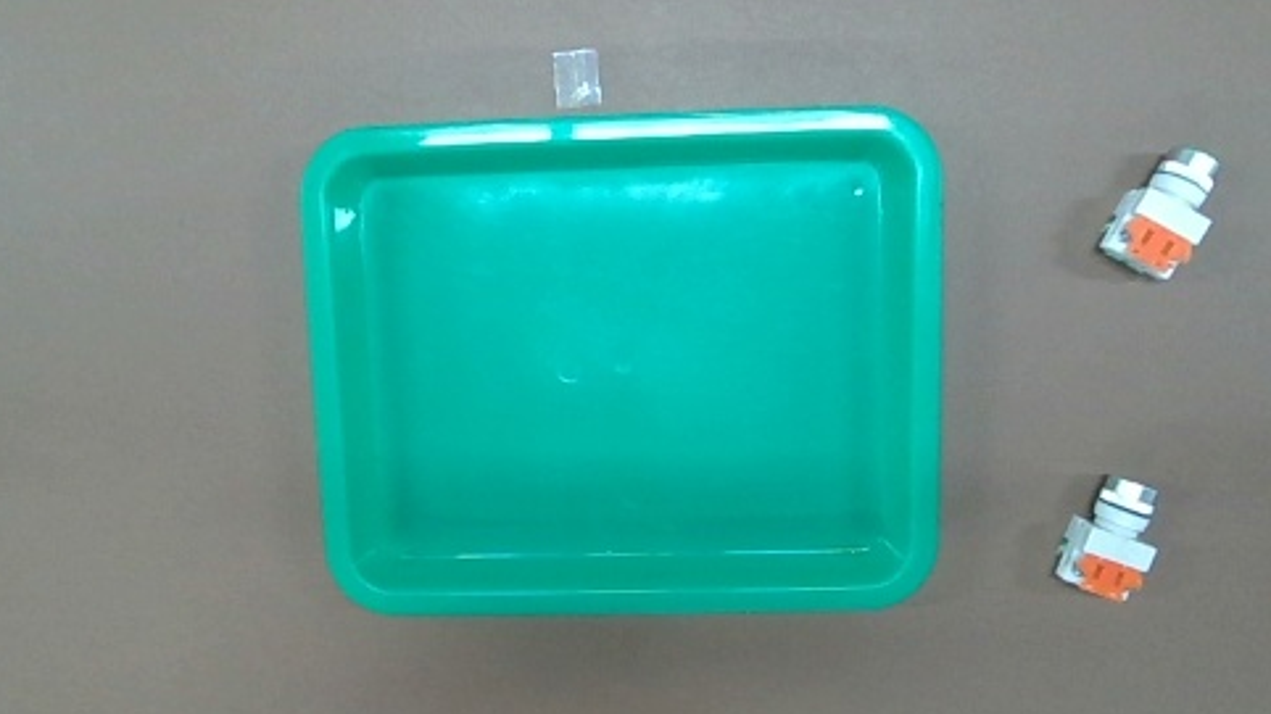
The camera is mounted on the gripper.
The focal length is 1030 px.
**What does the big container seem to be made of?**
It seems to be made of shiny plastic.

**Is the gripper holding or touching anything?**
Nothing that can be seen; no gripper is in view.

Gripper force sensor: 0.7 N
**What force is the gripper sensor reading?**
The gripper force sensor reads 0.7 N.

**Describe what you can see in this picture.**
An empty green tray with rounded corners sits on a plain grey-brown surface. To its right are two similar white and orange parts with silvery ends, one above the other in the view. A small clear piece that looks like plastic lies just beyond the tray's top edge.

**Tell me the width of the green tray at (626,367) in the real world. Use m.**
0.332

